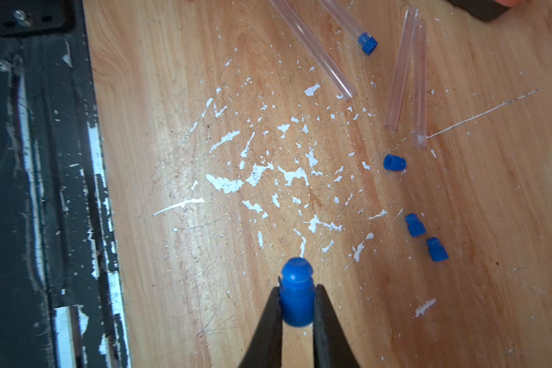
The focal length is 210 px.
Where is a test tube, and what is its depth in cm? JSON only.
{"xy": [289, 15], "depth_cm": 25.5}
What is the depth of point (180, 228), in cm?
21.8
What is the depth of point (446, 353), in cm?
22.8
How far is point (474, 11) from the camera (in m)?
0.271
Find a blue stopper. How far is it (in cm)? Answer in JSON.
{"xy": [297, 289], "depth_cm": 8.6}
